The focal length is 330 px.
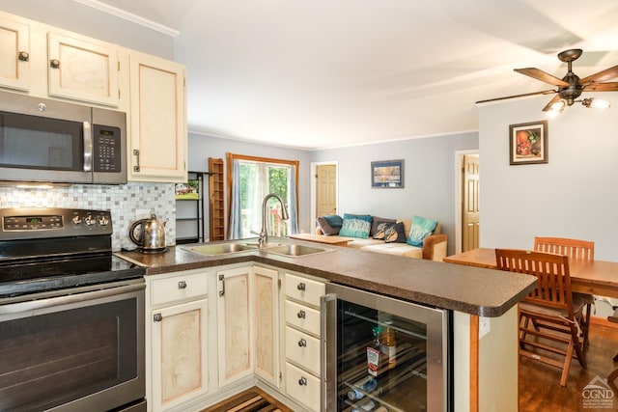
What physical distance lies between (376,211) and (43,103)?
5.77m

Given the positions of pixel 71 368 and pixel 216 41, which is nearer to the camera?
pixel 71 368

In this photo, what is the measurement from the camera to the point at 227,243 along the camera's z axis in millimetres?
2668

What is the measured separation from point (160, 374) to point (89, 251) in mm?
815

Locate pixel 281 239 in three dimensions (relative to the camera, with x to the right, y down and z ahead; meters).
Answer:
(-0.24, 0.30, 2.94)

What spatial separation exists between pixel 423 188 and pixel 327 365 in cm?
498

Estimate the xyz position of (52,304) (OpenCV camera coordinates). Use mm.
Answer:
(-1081, 415, 1400)

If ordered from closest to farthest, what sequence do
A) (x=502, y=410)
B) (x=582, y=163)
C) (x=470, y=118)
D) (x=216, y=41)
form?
1. (x=502, y=410)
2. (x=216, y=41)
3. (x=582, y=163)
4. (x=470, y=118)

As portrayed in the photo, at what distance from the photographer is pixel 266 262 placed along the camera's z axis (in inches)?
79.5

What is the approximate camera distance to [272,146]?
7152 millimetres

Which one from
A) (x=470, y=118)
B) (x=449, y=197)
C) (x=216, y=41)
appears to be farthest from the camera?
(x=449, y=197)

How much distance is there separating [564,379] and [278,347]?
1937 millimetres

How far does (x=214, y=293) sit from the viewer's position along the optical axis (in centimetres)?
196

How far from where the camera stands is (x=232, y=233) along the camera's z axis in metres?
6.27

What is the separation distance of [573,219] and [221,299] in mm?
3449

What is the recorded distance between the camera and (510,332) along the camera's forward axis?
1.48 metres

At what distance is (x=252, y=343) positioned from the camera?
214 cm

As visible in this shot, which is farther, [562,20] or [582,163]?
[582,163]

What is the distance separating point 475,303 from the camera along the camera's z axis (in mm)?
1158

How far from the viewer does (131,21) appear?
218cm

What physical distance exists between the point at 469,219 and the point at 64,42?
5.82m

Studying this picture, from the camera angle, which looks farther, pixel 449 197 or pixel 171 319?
pixel 449 197

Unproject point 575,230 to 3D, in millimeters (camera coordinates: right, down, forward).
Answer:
(2654, 240, 3303)
